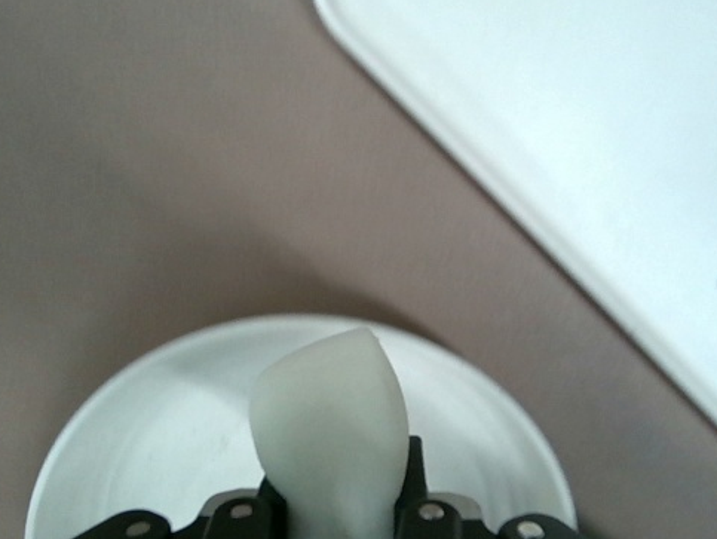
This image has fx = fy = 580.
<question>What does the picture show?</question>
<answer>A black gripper holds a smooth, whitish object above a round white dish.</answer>
<question>Range to the point at x=330, y=431? Measure in inches. Just the number.</question>
<answer>4.8</answer>
<question>please estimate depth for the plate at x=146, y=431
Measure in inches. Just the number.</question>
<answer>7.9</answer>
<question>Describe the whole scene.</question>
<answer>A pale, smooth object with a slightly pointed top sits between black gripper fingers, with a round white dish behind it. The dish is on a plain brownish surface. A flat white item with a rounded corner fills the upper right.</answer>
<question>How far apart, point to point, are the spot at x=113, y=63 and the point at x=330, y=431? Measure in inches. Just the number.</question>
<answer>5.6</answer>
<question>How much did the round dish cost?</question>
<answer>I can't tell its price from the photo.</answer>
<question>What distance is the spot at x=218, y=287 from the camera at? Measure in inches. Just the number.</question>
<answer>8.1</answer>
